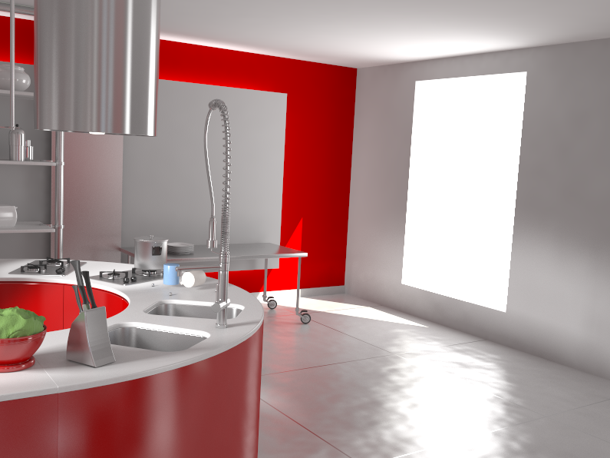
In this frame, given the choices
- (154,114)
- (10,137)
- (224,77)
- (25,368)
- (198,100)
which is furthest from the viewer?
(224,77)

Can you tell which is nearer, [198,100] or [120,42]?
[120,42]

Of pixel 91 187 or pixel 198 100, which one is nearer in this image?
pixel 91 187

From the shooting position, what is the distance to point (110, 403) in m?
2.12

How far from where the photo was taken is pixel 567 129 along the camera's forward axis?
17.9 ft

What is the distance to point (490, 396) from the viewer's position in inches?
185

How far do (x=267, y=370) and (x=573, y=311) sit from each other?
2.51 meters

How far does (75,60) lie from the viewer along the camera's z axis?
135 inches

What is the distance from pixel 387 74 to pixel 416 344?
301 centimetres

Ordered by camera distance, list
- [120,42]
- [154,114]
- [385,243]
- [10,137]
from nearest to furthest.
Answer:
[120,42] < [154,114] < [10,137] < [385,243]

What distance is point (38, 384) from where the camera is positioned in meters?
2.03

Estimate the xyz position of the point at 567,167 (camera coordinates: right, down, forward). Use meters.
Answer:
(2.12, -0.50, 5.46)

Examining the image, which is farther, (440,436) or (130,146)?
(130,146)

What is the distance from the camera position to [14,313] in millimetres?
2115

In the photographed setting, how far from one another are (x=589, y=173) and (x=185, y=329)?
3.83 meters

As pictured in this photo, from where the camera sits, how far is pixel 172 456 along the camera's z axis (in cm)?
232

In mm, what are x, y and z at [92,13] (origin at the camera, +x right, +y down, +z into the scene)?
(-1051, -1064, 3403)

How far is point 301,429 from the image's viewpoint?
3.98m

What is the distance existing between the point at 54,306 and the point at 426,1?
288 centimetres

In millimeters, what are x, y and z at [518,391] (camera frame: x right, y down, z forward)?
(1526, 1161, 4821)

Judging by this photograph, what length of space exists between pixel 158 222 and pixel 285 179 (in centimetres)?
163

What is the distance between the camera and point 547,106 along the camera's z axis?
561 cm

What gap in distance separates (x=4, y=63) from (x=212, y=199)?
3547 mm
